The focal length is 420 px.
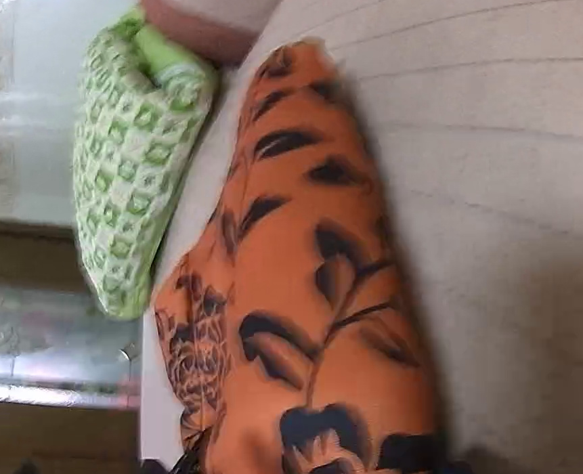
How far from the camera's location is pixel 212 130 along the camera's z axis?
1.931 feet

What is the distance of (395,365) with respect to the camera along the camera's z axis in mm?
116

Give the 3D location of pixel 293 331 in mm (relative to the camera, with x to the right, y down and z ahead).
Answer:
(1, 31, 135)

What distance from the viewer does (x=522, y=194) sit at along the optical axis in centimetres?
12.7

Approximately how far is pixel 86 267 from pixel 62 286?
586 mm

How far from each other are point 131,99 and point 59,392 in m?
0.95

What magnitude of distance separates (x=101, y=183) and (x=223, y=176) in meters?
0.29

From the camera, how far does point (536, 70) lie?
0.13m

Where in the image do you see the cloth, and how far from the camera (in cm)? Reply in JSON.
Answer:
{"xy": [319, 347], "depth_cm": 12.7}

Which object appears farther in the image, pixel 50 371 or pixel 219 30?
pixel 50 371

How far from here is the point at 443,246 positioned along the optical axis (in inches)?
6.08

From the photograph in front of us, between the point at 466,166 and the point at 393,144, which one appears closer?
the point at 466,166

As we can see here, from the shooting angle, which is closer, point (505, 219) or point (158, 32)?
point (505, 219)

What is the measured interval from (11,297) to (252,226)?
4.318 ft

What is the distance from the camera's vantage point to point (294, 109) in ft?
0.63

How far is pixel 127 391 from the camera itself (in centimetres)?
117.5

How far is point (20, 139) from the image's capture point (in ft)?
3.45

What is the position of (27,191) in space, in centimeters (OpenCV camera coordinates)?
(-89.2, -21.0, 123.1)
